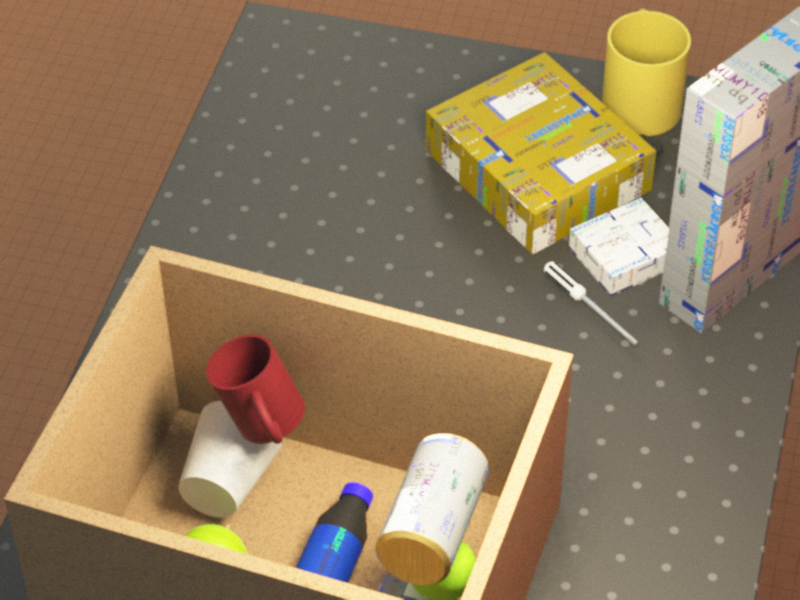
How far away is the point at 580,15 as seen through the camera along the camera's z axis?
3380 millimetres

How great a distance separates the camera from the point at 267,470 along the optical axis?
6.586ft

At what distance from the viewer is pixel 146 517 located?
6.470 feet

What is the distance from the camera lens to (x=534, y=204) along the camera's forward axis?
2.160 meters

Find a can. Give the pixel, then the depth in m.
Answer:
(432,509), 1.736 m

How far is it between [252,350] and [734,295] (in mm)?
523

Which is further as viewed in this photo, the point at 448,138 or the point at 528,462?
the point at 448,138

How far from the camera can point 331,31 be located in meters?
2.430

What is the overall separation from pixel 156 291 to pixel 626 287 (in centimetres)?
52.0

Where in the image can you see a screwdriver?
(579,294)

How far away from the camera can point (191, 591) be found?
5.667 feet

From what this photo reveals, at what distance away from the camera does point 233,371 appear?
6.313ft

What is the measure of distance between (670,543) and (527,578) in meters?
0.152

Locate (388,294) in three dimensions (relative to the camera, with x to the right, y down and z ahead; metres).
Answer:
(-0.012, -0.006, 2.160)

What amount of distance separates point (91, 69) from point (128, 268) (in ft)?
3.878

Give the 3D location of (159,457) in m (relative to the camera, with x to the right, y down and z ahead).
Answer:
(-0.232, 0.152, 2.019)

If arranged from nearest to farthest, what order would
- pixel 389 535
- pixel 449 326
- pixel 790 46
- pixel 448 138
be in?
1. pixel 389 535
2. pixel 449 326
3. pixel 790 46
4. pixel 448 138

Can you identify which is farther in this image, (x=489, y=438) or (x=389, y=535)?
(x=489, y=438)

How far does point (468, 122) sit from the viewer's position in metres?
2.241
